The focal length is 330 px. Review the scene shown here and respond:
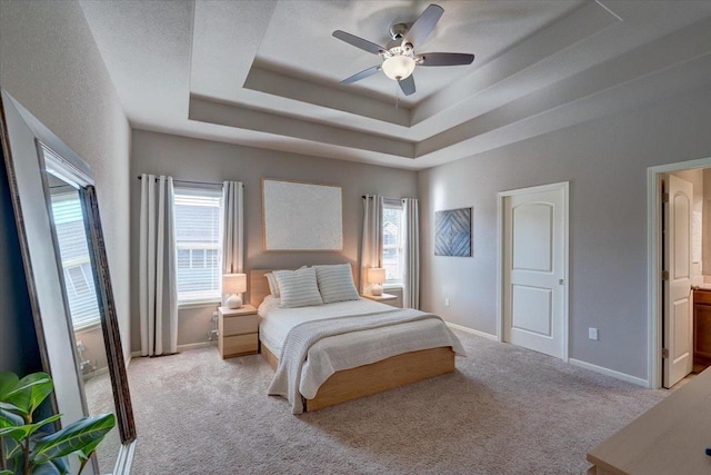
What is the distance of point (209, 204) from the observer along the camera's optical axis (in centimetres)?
411

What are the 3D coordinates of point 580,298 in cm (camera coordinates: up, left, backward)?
(-66, -243, -353)

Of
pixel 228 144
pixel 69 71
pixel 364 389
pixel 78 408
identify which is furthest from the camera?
pixel 228 144

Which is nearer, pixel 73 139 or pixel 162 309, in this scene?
pixel 73 139

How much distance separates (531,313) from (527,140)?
2.13 meters

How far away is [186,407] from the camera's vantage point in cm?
261

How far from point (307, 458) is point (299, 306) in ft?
6.29

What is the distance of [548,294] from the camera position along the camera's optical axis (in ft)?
12.7

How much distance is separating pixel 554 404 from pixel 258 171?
13.3 ft

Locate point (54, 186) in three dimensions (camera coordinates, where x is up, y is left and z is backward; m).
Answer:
(0.21, 1.26, -1.36)

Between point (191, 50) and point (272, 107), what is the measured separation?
138 centimetres

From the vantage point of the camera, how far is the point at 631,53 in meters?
2.51

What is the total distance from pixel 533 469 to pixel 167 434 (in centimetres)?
236

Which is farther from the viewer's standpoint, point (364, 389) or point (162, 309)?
point (162, 309)

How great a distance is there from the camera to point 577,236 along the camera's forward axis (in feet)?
11.7

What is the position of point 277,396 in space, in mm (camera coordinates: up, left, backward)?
(-1372, 676, -2820)

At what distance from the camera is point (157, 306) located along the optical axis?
3.69 m

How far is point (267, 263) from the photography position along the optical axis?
14.4 feet

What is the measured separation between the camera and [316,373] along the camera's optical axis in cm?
252

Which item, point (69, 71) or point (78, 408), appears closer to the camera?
point (78, 408)

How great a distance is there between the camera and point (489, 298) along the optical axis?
4.50m

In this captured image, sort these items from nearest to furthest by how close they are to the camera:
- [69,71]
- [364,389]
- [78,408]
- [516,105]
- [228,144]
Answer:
[78,408] → [69,71] → [364,389] → [516,105] → [228,144]

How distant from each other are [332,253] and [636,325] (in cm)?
354
